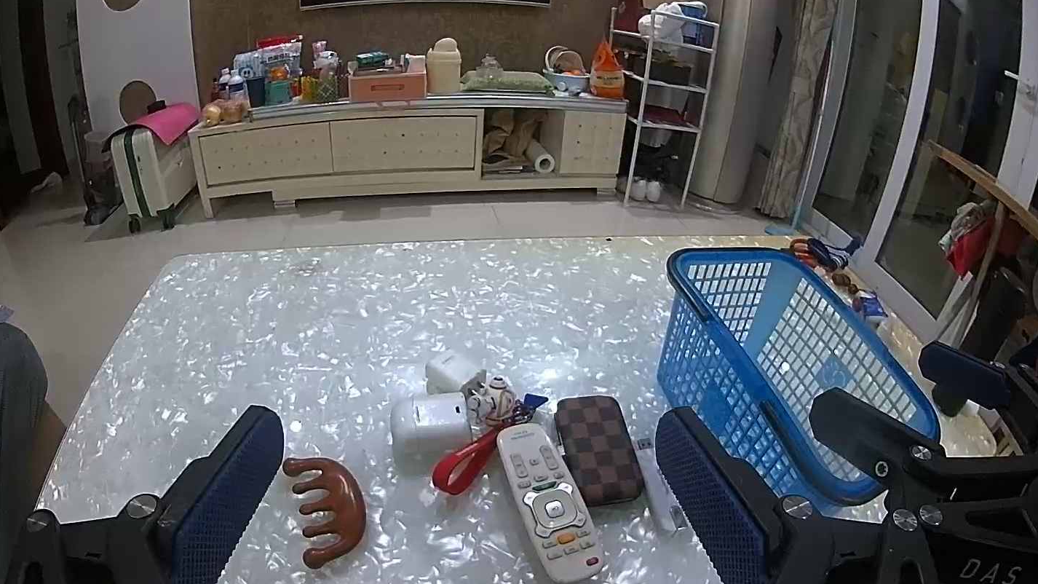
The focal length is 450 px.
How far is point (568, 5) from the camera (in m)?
1.682
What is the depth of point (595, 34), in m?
1.768
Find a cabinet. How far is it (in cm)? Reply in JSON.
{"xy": [407, 148], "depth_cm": 163.1}
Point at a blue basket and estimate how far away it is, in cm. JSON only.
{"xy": [778, 367], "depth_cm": 39.1}
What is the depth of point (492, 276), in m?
0.581
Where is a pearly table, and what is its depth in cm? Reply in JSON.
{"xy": [356, 323], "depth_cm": 49.5}
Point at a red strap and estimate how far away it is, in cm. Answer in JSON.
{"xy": [461, 462], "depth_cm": 32.5}
